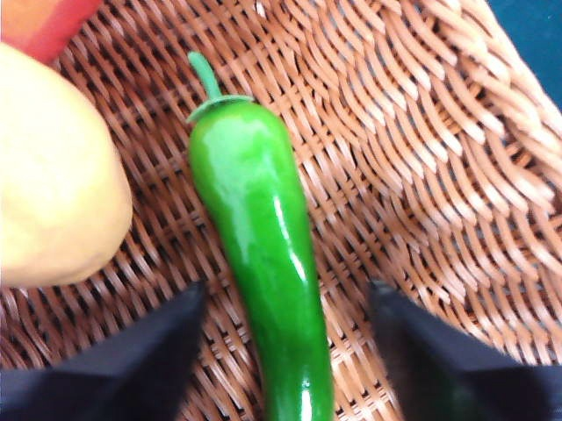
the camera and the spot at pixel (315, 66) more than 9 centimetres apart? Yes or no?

yes

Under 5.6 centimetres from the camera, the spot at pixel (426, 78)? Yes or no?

no

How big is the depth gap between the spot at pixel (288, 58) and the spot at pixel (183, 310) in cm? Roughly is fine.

5 centimetres

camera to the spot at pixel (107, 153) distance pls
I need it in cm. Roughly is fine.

11 centimetres

